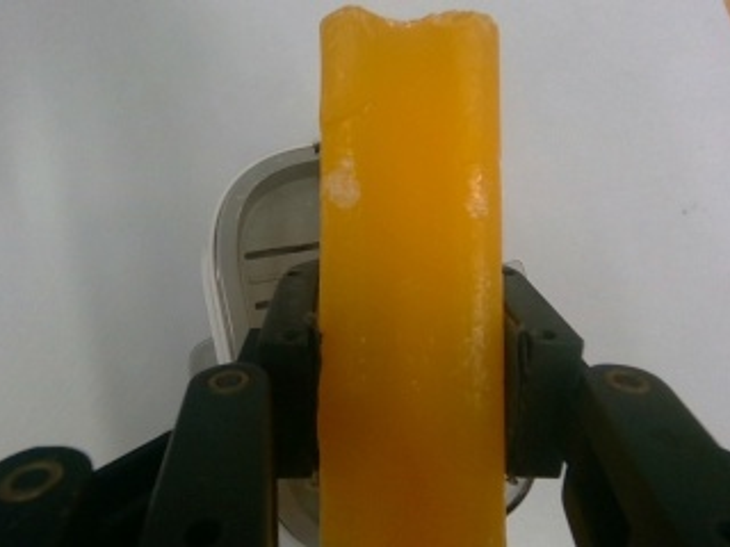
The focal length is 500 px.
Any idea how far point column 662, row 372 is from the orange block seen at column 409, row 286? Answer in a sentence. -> The segment joining point column 662, row 372 and the orange block seen at column 409, row 286 has a length of 17.3 cm.
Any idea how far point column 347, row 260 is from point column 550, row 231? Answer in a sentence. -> The segment joining point column 347, row 260 and point column 550, row 231 has a length of 15.4 cm.
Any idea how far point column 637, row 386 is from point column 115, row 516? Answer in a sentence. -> The segment joining point column 637, row 386 and point column 115, row 516 has a length of 7.2 cm.
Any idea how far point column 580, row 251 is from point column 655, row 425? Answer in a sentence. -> The segment joining point column 580, row 251 and point column 655, row 425 has a length of 15.9 cm.
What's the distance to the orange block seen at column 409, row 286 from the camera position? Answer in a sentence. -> Along the camera's viewing axis, the orange block seen at column 409, row 286 is 7.8 cm out.
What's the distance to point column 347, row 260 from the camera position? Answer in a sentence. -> Along the camera's viewing axis, point column 347, row 260 is 8.0 cm out.
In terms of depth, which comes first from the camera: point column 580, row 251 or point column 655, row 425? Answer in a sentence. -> Of point column 580, row 251 and point column 655, row 425, nearest the camera position is point column 655, row 425.
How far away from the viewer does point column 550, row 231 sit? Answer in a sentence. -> Point column 550, row 231 appears at a camera distance of 21.0 cm.
